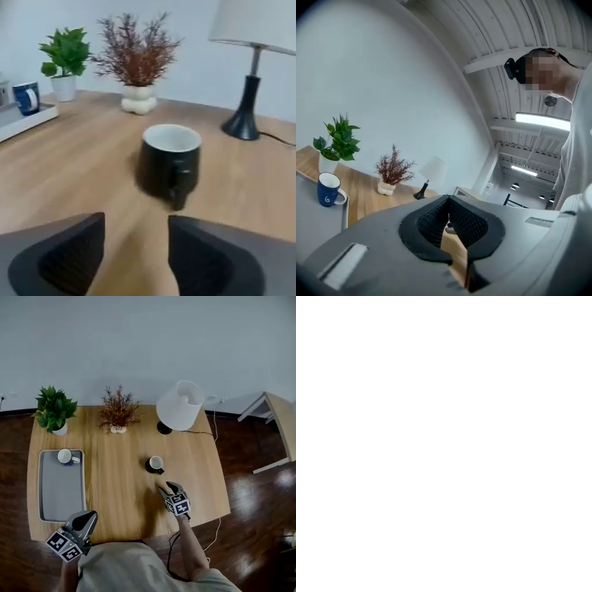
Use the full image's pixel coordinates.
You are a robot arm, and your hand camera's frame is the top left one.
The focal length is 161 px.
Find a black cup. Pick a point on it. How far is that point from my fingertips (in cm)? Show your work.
Where the fingertips would meet: pixel (121, 212), depth ≈ 10.7 cm
Black cup: pixel (171, 160), depth ≈ 17.0 cm
Forward = object depth - fingertip depth = 17.0 - 10.7 = 6.3 cm
Right of the fingertips ≈ 5.0 cm
Down from the fingertips ≈ -2.8 cm
Straight-line distance = √(forward² + right² + down²) = √(6.3² + 5.0² + (-2.8)²) = 8.5 cm
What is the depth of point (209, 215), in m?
0.169
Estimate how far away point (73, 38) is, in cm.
55.2
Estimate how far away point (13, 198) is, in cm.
19.2
